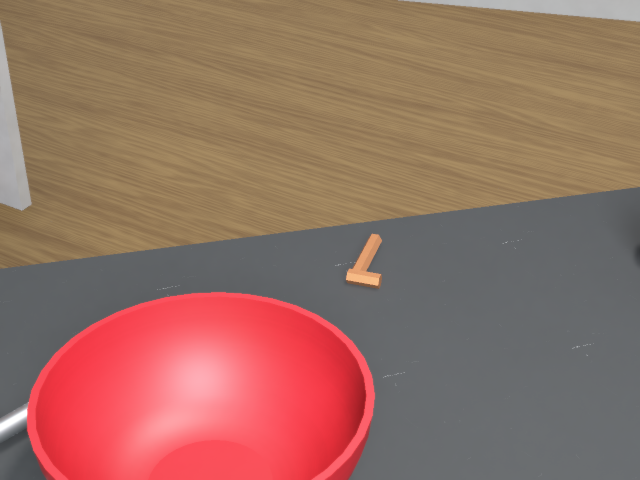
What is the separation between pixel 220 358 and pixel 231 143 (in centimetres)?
280.2

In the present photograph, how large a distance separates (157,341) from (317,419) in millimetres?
74

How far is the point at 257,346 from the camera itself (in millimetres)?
477

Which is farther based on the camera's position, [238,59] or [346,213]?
[238,59]

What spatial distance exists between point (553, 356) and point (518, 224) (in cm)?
11.1

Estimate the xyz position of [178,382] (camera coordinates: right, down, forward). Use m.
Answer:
(-0.059, 0.059, 0.477)

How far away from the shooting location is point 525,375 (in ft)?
1.660

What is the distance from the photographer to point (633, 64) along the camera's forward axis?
3680 mm

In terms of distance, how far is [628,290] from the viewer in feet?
1.834

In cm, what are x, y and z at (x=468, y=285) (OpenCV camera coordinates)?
(7.3, 2.2, 56.3)

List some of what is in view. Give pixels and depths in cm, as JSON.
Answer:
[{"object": "hex key", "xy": [363, 264], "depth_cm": 56.8}]

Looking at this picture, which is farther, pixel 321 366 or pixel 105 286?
pixel 105 286

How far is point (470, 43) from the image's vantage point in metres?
3.830

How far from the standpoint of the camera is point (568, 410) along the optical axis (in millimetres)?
486

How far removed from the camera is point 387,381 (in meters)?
0.503

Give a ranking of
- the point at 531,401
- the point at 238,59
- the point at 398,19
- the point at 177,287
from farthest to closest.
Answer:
the point at 398,19
the point at 238,59
the point at 177,287
the point at 531,401

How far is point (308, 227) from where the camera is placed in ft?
9.448

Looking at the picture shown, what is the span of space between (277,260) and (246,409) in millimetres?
124
